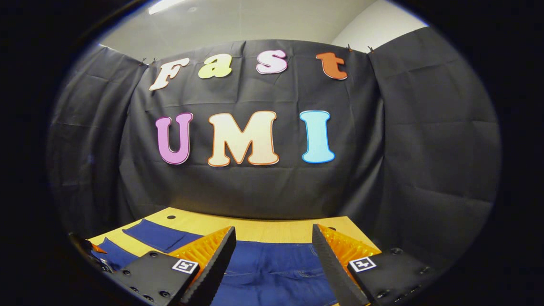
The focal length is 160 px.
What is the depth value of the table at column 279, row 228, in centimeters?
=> 64.4 centimeters
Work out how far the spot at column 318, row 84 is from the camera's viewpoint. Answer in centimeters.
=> 72.1 centimeters
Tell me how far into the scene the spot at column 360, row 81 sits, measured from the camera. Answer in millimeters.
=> 733 millimeters
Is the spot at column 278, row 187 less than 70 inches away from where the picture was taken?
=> Yes
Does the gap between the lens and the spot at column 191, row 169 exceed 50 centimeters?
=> Yes
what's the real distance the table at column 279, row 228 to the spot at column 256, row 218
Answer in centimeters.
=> 15.5 centimeters
